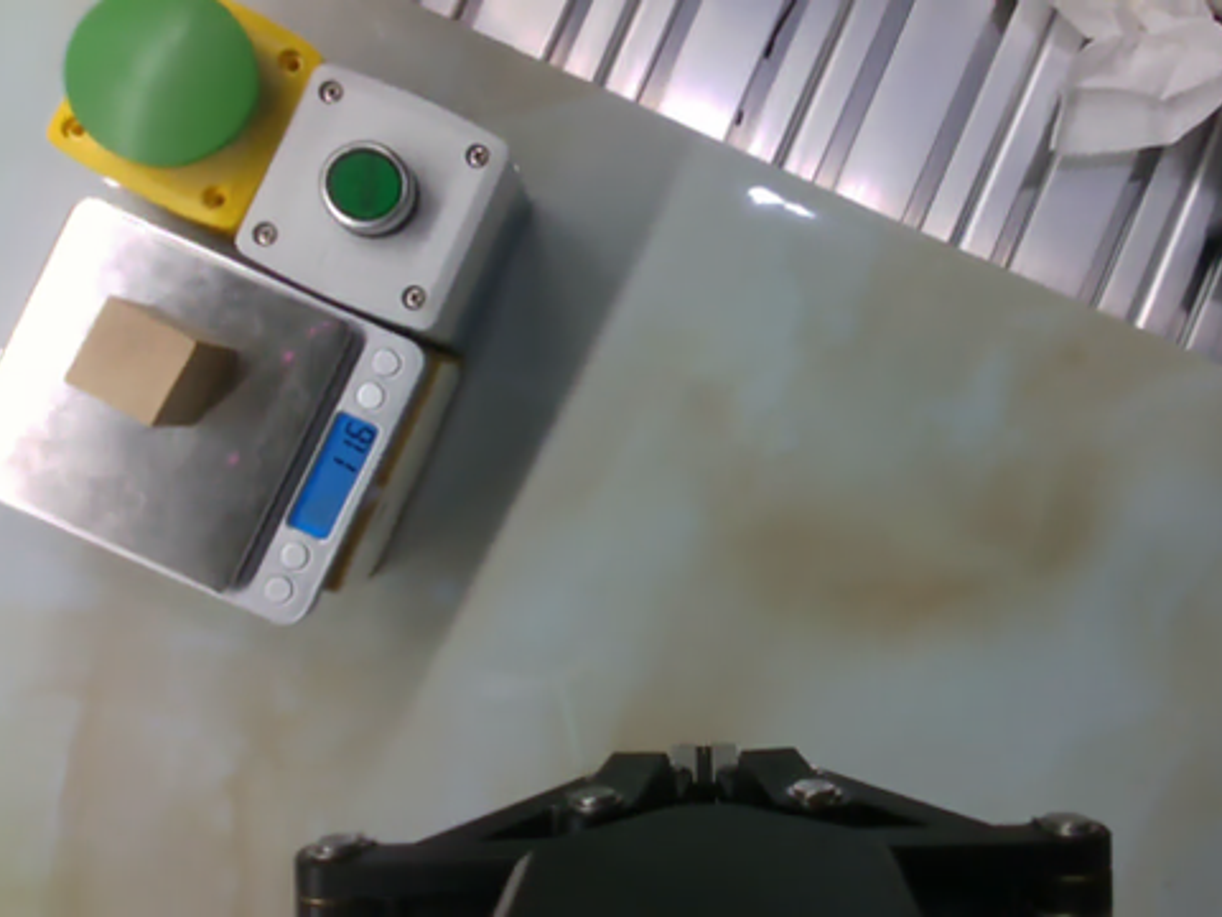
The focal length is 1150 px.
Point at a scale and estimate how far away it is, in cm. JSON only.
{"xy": [245, 497], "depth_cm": 37.7}
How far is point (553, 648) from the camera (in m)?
0.445
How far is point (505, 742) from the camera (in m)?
0.443
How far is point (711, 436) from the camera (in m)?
0.453
